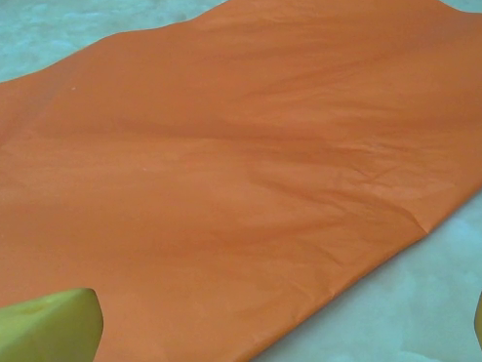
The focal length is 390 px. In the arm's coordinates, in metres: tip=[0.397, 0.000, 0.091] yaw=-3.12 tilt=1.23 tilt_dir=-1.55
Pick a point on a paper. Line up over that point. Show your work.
Paper: at (268, 140)
Spot straight below the gripper: below the picture
Offset right in the picture ≈ -0.013 m
Offset up in the picture ≈ 0.143 m
Picture right, in the arm's axes = (cos(yaw), sin(yaw)) = (cos(-3.12), sin(-3.12)) = (-1.000, -0.022)
Picture up, in the arm's axes = (-sin(yaw), cos(yaw)) = (0.022, -1.000)
Move = offset right × picture right + offset up × picture up = -0.013 × (-1.000, -0.022) + 0.143 × (0.022, -1.000) = (0.016, -0.143) m
Target = tip + move = (0.397, 0.000) + (0.016, -0.143) = (0.413, -0.143) m
Distance to move = √(0.016² + (-0.143)²) = 0.144 m
Lined up to begin with (within 0.02 m)? 0.144 ≥ 0.02, so no
